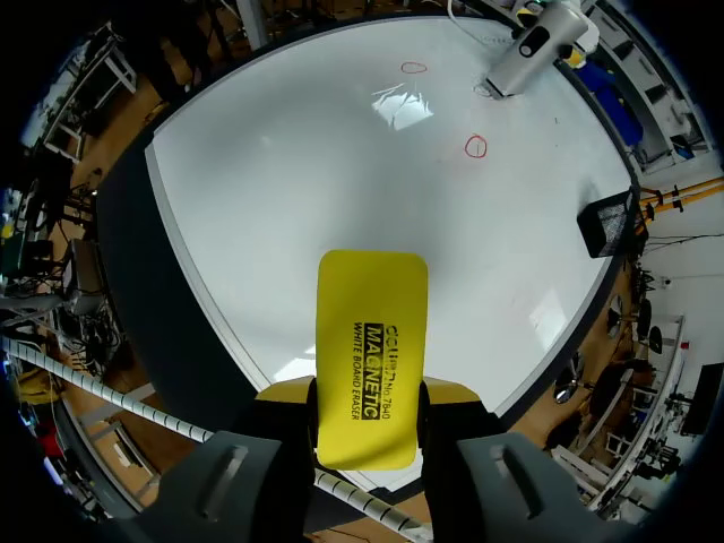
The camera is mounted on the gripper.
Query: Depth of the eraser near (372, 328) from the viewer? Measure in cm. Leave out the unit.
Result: 9.3
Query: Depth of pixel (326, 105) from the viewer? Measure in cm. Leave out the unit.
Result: 21.8
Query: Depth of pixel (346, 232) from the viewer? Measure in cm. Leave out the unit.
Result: 21.2
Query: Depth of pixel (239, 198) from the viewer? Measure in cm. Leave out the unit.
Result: 20.4
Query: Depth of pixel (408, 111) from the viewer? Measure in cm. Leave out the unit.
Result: 22.5
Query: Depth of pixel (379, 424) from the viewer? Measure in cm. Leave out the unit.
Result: 8.8
